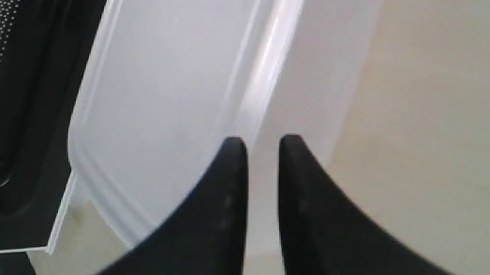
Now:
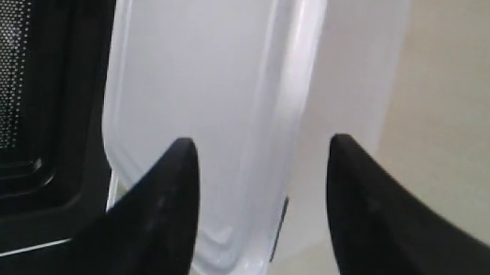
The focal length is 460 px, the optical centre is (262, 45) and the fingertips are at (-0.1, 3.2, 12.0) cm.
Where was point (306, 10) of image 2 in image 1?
[279, 26]
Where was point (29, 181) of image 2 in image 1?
out of view
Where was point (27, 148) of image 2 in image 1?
out of view
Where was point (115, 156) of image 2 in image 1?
[77, 156]
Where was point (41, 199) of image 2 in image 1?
out of view
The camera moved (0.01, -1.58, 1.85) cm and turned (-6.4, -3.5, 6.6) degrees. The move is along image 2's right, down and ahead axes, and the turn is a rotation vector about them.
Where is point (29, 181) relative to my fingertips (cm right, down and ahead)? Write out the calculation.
Same point in image 1: out of view, so can't triangulate
Depth ≈ 32.4 cm
Right of the camera ≈ -16.2 cm
Down from the camera ≈ 9.5 cm
Offset = (right, down, depth) - fingertips = (-16.2, 9.5, 32.4) - (-0.1, 3.2, 12.0) = (-16.1, 6.3, 20.4) cm
Would the fingertips close on that exact spot? no
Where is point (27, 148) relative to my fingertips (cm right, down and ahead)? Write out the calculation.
Same point in image 1: out of view, so can't triangulate
Depth ≈ 32.4 cm
Right of the camera ≈ -16.3 cm
Down from the camera ≈ 7.2 cm
Offset = (right, down, depth) - fingertips = (-16.3, 7.2, 32.4) - (-0.1, 3.2, 12.0) = (-16.2, 4.0, 20.4) cm
Would the fingertips close on that exact spot? no
